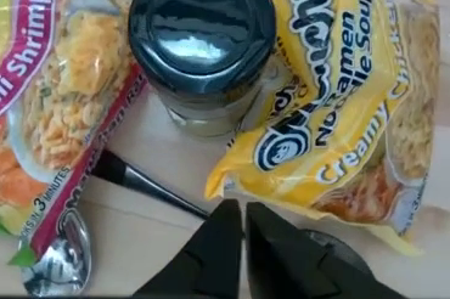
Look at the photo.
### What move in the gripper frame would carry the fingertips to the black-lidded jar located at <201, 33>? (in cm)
1.2 cm left, then 4.7 cm up, then 2.2 cm forward

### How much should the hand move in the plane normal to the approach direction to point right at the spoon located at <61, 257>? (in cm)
7.9 cm left, then 5.7 cm down

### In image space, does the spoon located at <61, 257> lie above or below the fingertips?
below

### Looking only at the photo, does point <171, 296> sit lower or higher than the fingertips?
lower

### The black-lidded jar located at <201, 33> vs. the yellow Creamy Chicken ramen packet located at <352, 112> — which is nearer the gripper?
the black-lidded jar

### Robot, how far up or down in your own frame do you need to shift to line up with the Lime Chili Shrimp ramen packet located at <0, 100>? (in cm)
1.5 cm up

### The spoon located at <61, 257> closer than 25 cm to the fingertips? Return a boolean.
true

